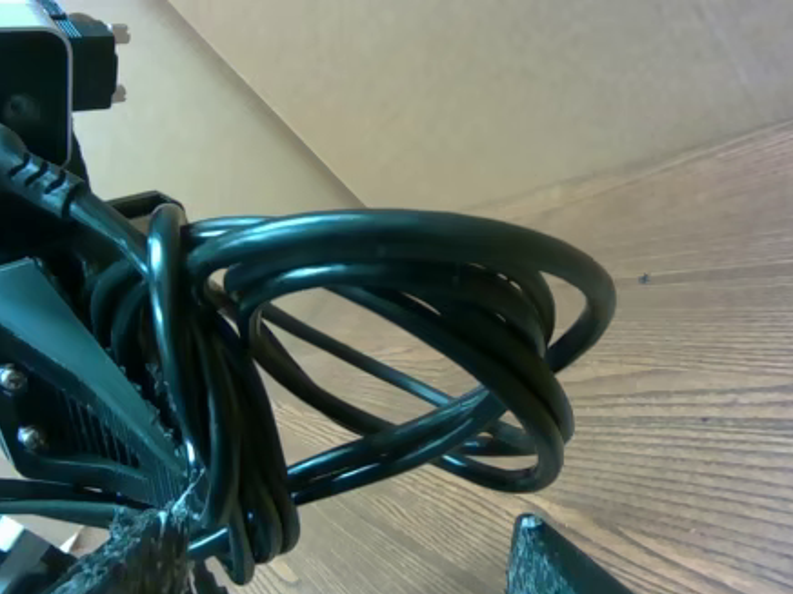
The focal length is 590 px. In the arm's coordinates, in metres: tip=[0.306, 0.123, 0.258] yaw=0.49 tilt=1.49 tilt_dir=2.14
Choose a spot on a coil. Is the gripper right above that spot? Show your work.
Coil: at (397, 273)
Spot straight below the gripper: below the picture
Error right in the picture ≈ 0.032 m
Error up in the picture ≈ 0.015 m
Picture right, in the arm's axes = (cos(yaw), sin(yaw)) = (cos(0.49), sin(0.49)) = (0.882, 0.471)
Picture up, in the arm's axes = (-sin(yaw), cos(yaw)) = (-0.471, 0.882)
Move = error right × picture right + error up × picture up = 0.032 × (0.882, 0.471) + 0.015 × (-0.471, 0.882) = (0.021, 0.028) m
New position = tip + move = (0.306, 0.123) + (0.021, 0.028) = (0.327, 0.151) m
Length of the move = √(0.021² + 0.028²) = 0.035 m
Lined up (within 0.02 m)? 0.035 ≥ 0.02, so no
